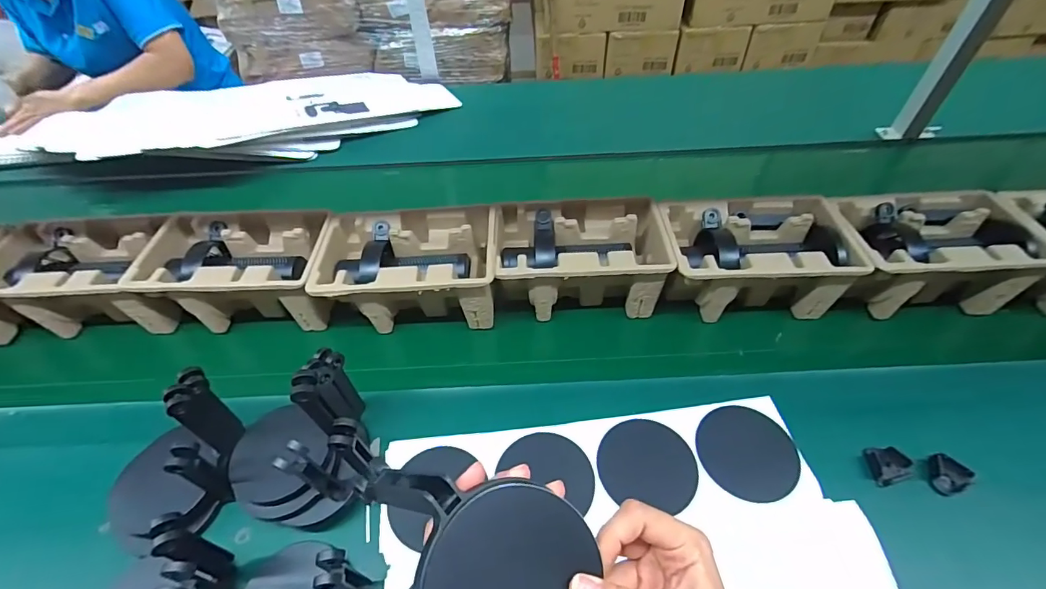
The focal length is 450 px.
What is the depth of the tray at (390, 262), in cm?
61.1
